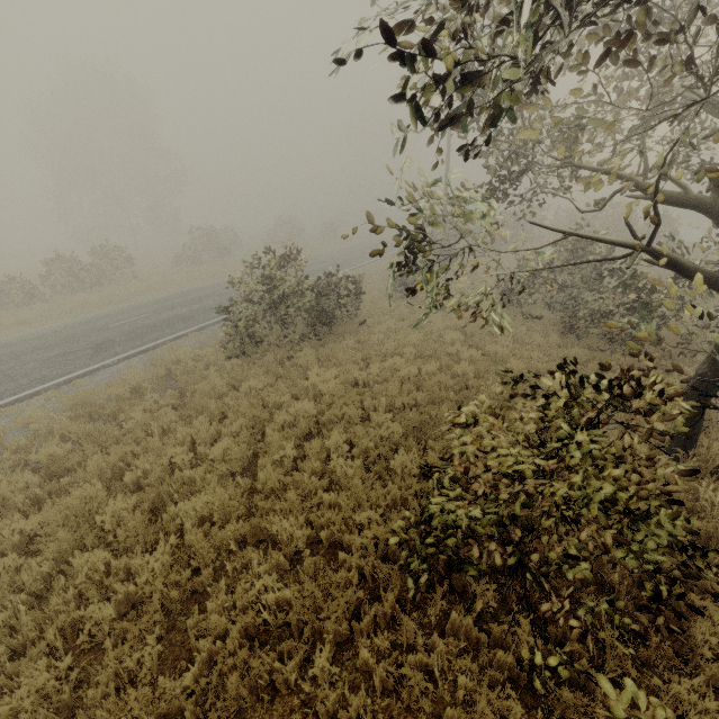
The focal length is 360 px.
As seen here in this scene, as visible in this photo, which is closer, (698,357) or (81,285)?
(698,357)

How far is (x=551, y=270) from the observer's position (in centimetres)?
1227

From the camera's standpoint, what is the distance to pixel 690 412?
3.50 metres

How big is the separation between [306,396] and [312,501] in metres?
3.88

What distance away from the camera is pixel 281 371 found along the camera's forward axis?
10.7 m

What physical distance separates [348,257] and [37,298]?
20.5 metres

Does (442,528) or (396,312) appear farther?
(396,312)

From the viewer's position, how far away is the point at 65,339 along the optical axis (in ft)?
46.0

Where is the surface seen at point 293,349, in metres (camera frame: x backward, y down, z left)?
(-12.07, -0.34, 2.23)

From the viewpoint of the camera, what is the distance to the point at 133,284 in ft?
80.3

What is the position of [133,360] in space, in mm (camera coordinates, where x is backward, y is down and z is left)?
(-12304, 39, 7745)

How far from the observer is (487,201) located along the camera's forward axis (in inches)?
196

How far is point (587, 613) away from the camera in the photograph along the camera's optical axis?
4.24 meters

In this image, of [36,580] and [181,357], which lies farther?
[181,357]

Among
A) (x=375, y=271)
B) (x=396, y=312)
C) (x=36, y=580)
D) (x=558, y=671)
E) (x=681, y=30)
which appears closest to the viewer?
(x=681, y=30)

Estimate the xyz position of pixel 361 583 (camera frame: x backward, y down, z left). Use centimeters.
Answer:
(-458, 284, -3)

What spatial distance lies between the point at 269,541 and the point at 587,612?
4296 mm

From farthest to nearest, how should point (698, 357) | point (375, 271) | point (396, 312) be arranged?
1. point (375, 271)
2. point (396, 312)
3. point (698, 357)

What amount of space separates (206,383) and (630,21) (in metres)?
9.81

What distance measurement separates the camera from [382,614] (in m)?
4.34

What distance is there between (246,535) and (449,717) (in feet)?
11.0
